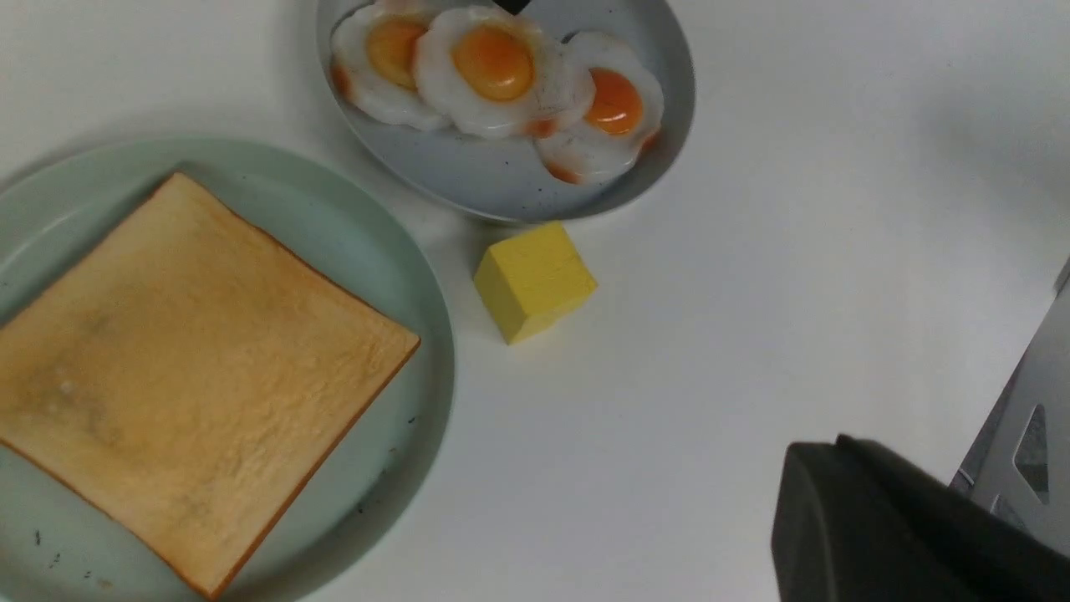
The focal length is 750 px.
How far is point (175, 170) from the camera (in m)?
0.308
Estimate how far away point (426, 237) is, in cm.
33.7
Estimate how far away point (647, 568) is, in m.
0.310
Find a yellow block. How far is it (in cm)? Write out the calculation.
Pixel: (535, 280)
Opposite edges: (484, 306), (578, 253)
Size in pixels = √((578 − 484)² + (306 − 253)²) = 108 px
Actual size ≈ 4.8 cm
Depth = focal length × actual size ÷ size in pixels = 750 × 4.8 ÷ 108 = 33.3 cm
